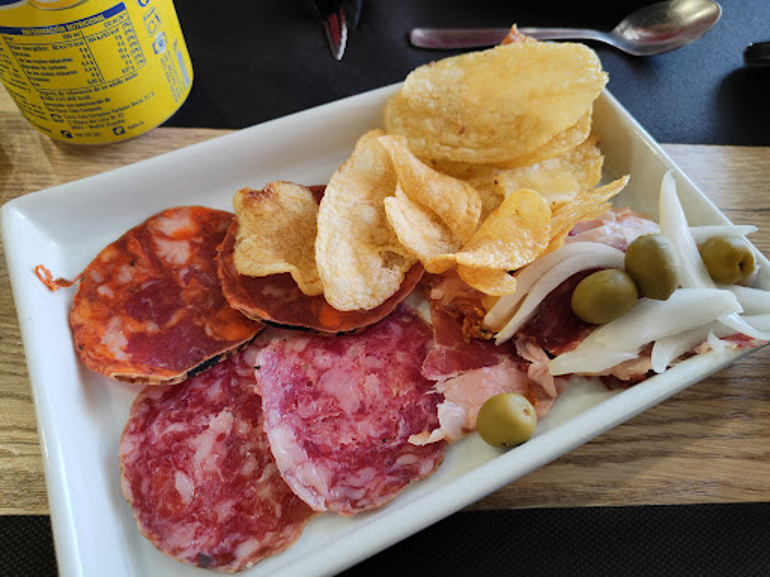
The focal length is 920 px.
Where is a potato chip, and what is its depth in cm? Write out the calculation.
Position in the image: (495, 101)
Opposite edges: (387, 126), (605, 75)
Apparent size = √((605 - 387)² + (126 - 75)²) = 224 px
Real size ≈ 7.0 cm
Distance = focal length · real size / apparent size = 920 · 7.0 / 224 = 28.8 cm
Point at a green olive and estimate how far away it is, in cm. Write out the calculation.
Position in the image: (653, 266)
Opposite edges: (642, 236), (665, 299)
Apparent size = √((665 - 642)² + (299 - 236)²) = 67 px
Real size ≈ 1.8 cm
Distance = focal length · real size / apparent size = 920 · 1.8 / 67 = 24.7 cm
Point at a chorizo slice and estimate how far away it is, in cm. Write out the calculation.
Position in the image: (158, 301)
Opposite edges: (106, 374), (223, 212)
Apparent size = √((223 - 106)² + (374 - 212)²) = 200 px
Real size ≈ 6.1 cm
Distance = focal length · real size / apparent size = 920 · 6.1 / 200 = 28.1 cm
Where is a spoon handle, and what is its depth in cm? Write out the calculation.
Position in the image: (492, 36)
Opposite edges: (409, 39), (605, 35)
Apparent size = √((605 - 409)² + (39 - 35)²) = 196 px
Real size ≈ 7.8 cm
Distance = focal length · real size / apparent size = 920 · 7.8 / 196 = 36.6 cm
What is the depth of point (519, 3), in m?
0.382
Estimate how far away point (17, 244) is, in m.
0.282
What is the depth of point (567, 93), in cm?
28.1
